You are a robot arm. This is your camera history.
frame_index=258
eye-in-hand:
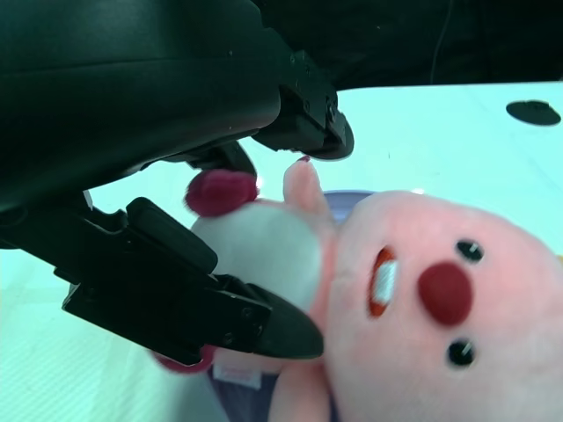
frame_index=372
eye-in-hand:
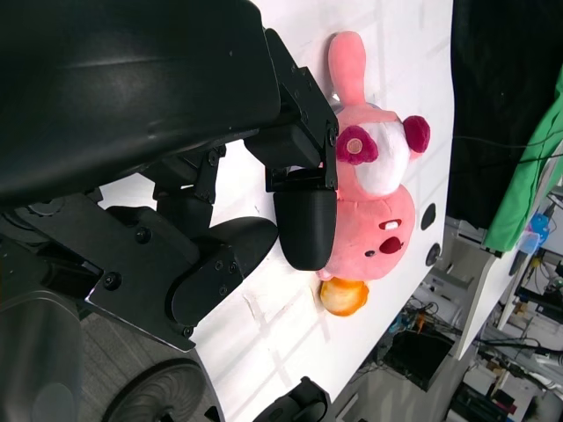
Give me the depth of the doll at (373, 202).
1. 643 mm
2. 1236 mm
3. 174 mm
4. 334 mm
4
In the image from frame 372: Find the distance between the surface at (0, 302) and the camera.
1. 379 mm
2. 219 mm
1
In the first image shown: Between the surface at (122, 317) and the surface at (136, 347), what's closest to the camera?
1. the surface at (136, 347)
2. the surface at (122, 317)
2
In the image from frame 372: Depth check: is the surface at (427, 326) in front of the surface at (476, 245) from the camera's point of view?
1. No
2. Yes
1
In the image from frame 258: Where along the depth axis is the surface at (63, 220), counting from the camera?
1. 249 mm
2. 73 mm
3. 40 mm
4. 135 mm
2
